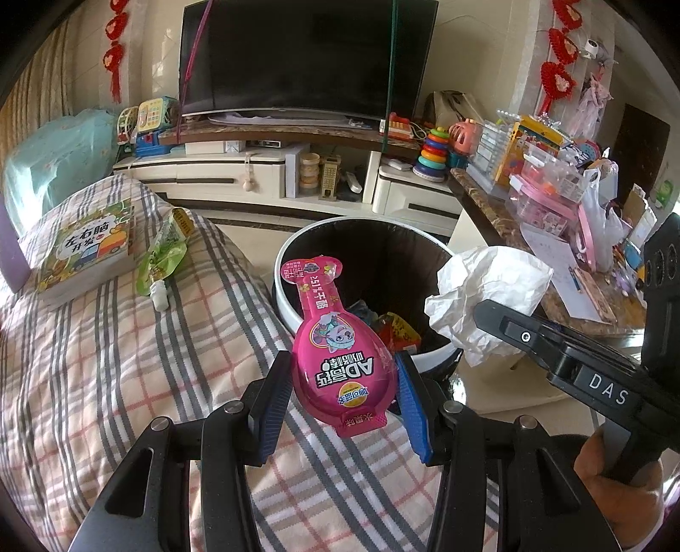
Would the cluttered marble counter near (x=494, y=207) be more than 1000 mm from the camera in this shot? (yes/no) No.
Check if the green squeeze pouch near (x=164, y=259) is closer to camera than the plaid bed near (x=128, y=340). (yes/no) No.
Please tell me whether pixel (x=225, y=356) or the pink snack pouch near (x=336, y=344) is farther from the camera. pixel (x=225, y=356)
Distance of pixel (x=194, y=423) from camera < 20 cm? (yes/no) Yes.
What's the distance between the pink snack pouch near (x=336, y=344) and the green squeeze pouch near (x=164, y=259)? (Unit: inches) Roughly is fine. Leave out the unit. 9
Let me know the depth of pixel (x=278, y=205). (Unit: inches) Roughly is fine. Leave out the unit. 48
